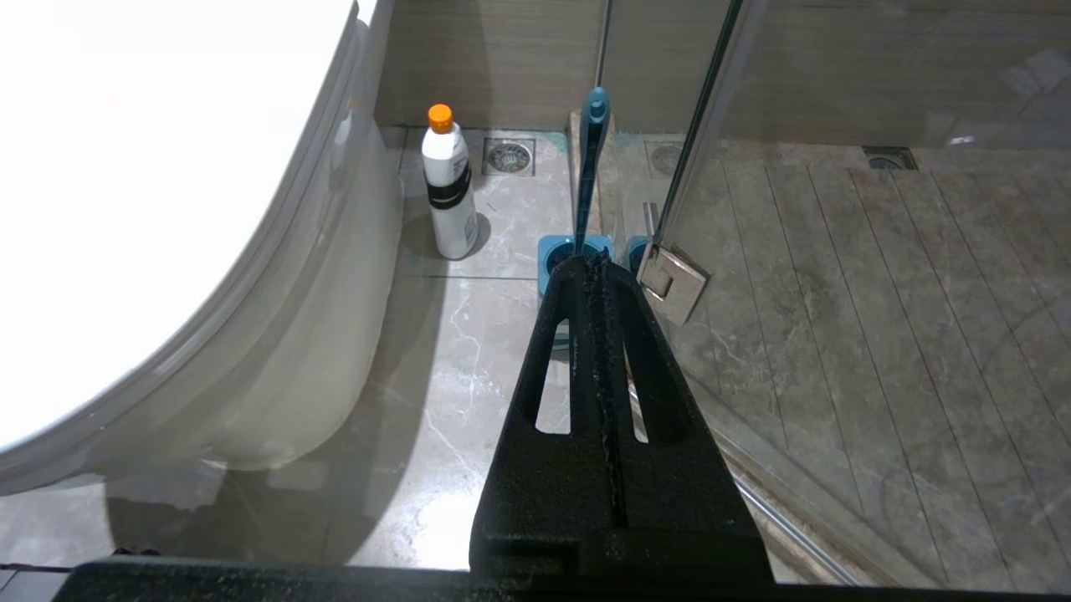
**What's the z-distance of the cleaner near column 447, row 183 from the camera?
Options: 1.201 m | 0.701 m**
0.701 m

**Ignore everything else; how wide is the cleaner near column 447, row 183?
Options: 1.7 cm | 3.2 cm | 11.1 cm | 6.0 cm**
6.0 cm

